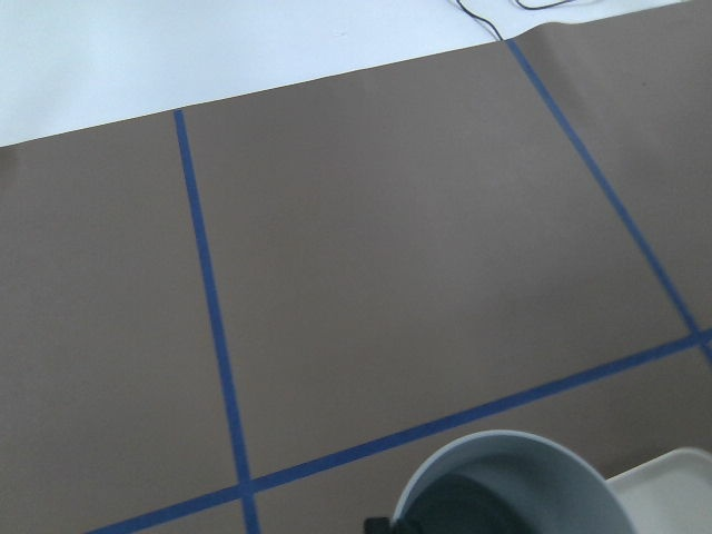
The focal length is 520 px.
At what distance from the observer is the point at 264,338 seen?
44.7cm

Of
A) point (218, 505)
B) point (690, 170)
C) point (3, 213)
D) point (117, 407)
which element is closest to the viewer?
point (218, 505)

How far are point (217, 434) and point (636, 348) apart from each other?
0.360m

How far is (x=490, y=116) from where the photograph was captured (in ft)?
1.885

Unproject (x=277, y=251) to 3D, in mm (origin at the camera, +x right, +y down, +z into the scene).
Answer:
(-75, -17, 489)

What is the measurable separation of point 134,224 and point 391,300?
0.259 meters

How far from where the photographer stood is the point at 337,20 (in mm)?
805

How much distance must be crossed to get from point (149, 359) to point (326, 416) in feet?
0.515

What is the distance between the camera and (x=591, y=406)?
424 mm

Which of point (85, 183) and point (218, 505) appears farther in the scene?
point (85, 183)

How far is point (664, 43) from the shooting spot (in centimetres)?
63.5

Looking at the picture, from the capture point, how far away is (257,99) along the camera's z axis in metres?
0.581

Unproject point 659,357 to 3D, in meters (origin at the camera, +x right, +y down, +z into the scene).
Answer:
(0.261, 0.075, 0.445)

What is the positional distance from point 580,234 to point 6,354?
1.735 feet

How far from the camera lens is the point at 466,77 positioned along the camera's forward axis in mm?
603

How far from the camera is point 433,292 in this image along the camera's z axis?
47.1cm

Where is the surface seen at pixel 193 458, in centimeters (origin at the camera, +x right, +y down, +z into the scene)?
(-12.6, 14.6, 39.9)

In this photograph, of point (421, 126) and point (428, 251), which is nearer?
point (428, 251)

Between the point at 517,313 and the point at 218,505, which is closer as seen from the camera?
the point at 218,505

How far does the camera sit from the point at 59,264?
47.7 centimetres

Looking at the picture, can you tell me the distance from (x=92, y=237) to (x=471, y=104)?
1.380 feet

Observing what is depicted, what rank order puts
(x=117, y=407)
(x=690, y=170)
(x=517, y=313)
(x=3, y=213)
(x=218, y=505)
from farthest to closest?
(x=690, y=170) → (x=3, y=213) → (x=517, y=313) → (x=117, y=407) → (x=218, y=505)

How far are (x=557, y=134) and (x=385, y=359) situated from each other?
32.2cm
